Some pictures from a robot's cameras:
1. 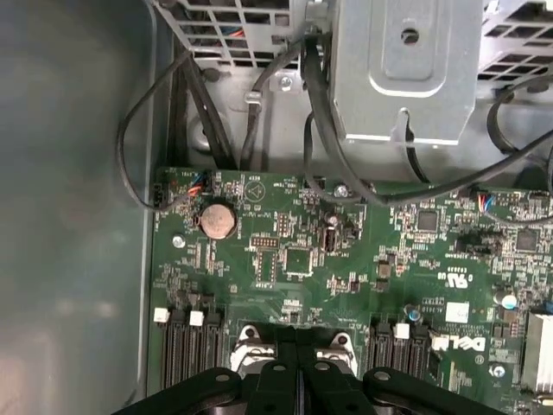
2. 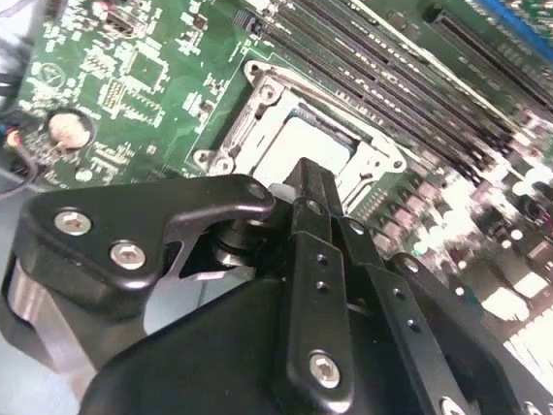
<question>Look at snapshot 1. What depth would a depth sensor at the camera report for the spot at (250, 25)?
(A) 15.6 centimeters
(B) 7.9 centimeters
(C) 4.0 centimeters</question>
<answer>A</answer>
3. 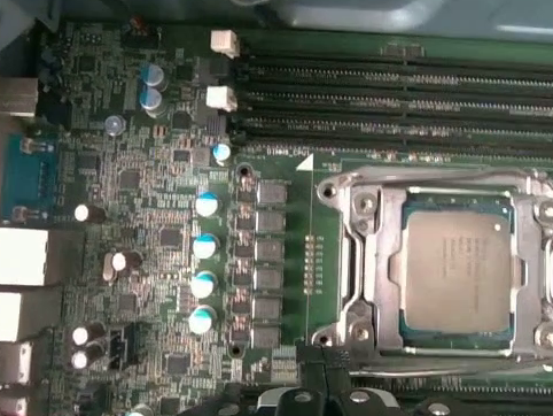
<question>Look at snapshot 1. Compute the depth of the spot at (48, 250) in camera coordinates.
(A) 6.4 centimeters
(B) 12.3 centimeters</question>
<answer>B</answer>
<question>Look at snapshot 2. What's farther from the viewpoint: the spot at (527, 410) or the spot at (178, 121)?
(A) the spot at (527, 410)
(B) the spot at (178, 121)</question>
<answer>B</answer>
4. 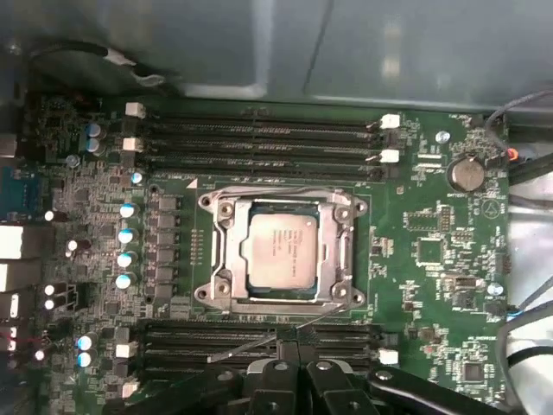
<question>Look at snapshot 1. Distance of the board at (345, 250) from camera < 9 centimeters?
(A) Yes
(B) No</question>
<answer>B</answer>
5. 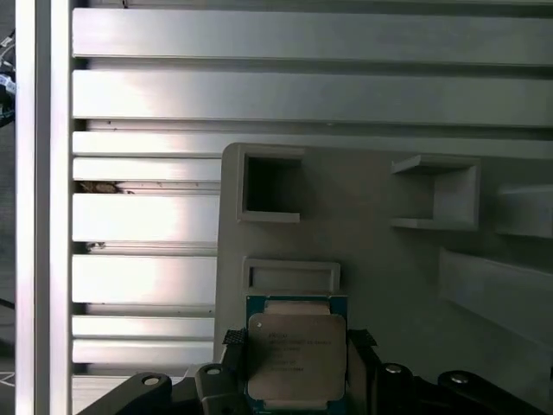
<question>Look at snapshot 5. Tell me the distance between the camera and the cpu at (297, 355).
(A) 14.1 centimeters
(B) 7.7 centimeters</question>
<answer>A</answer>
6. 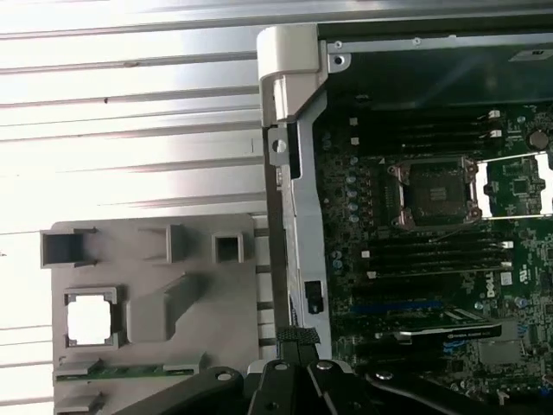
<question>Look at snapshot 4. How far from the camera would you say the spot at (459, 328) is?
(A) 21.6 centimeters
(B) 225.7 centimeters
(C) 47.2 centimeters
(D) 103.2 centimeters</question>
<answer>A</answer>
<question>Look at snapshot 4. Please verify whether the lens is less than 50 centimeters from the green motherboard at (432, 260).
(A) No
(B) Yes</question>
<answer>B</answer>
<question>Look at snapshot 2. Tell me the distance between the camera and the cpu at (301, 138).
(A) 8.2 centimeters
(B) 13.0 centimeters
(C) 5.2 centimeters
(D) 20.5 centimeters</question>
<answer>D</answer>
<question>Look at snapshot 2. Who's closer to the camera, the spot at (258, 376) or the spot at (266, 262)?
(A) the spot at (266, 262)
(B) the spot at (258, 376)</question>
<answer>B</answer>
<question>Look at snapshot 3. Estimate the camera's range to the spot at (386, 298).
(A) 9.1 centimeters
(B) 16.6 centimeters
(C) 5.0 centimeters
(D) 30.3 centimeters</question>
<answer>B</answer>
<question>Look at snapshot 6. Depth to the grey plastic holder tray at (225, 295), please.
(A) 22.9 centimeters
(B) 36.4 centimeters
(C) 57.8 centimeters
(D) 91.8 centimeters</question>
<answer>B</answer>
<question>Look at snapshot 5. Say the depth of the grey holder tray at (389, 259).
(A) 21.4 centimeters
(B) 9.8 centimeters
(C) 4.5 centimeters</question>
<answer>A</answer>
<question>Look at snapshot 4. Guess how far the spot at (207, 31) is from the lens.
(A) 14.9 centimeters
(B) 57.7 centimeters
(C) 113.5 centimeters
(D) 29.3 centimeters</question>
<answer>A</answer>
